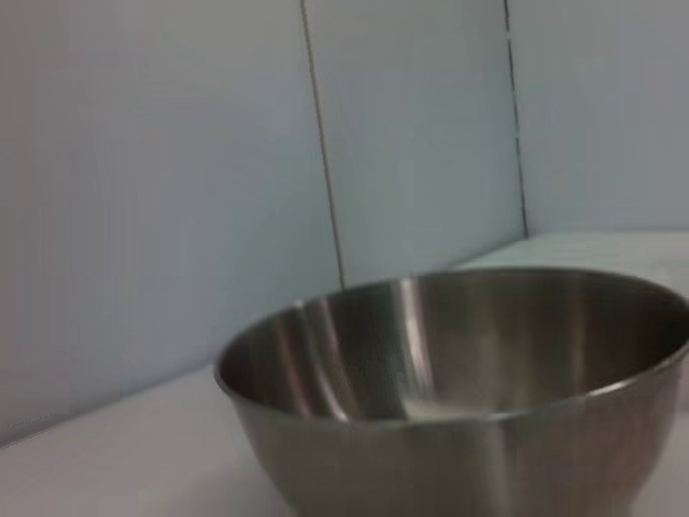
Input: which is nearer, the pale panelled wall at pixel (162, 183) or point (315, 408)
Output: point (315, 408)
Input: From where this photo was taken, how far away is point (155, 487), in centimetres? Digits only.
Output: 38.6
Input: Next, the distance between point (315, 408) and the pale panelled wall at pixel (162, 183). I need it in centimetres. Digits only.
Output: 28.1
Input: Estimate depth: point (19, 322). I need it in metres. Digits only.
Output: 0.494
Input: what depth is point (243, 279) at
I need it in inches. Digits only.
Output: 24.6
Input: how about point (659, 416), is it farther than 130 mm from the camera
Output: yep
